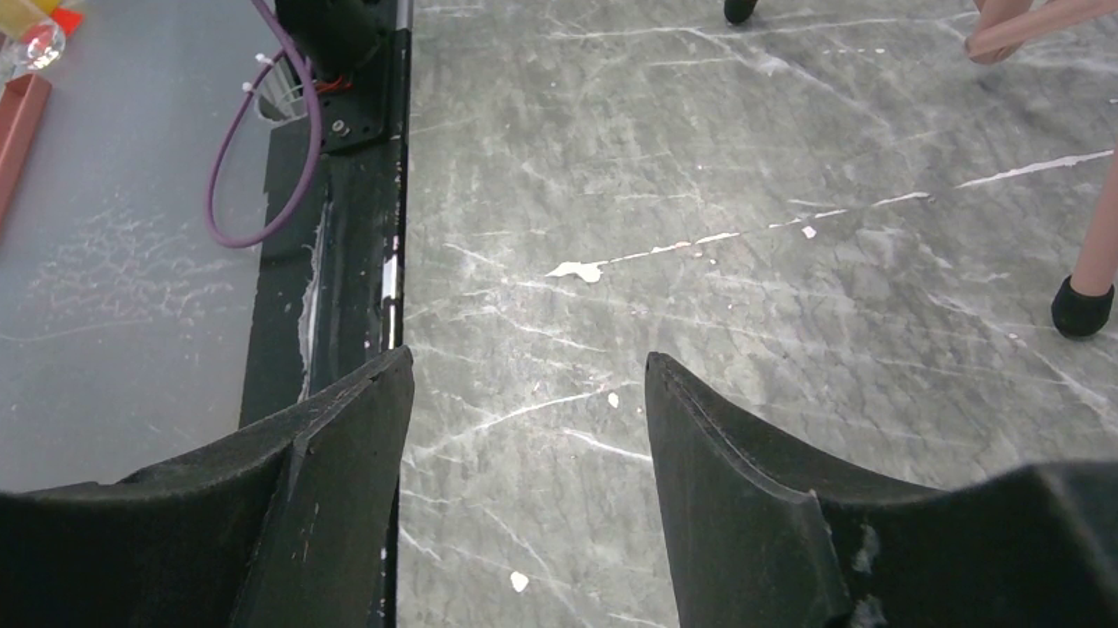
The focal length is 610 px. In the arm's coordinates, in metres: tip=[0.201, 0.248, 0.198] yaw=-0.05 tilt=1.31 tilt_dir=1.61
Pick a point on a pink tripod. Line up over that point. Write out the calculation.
Pink tripod: at (1012, 24)
Going straight down, the gripper lands at: (655, 470)
Offset right in the picture ~ 0.186 m
Offset up in the picture ~ 0.173 m
Picture right, in the arm's axes = (cos(yaw), sin(yaw)) = (cos(-0.05), sin(-0.05)) = (0.999, -0.050)
Picture up, in the arm's axes = (-sin(yaw), cos(yaw)) = (0.050, 0.999)
Move = offset right * picture right + offset up * picture up = 0.186 * (0.999, -0.050) + 0.173 * (0.050, 0.999) = (0.194, 0.164) m
Target = tip + move = (0.201, 0.248) + (0.194, 0.164) = (0.395, 0.412) m
Distance to move = sqrt(0.194**2 + 0.164**2) = 0.254 m
Lined up before the move (within 0.02 m)? 0.254 >= 0.02, so no
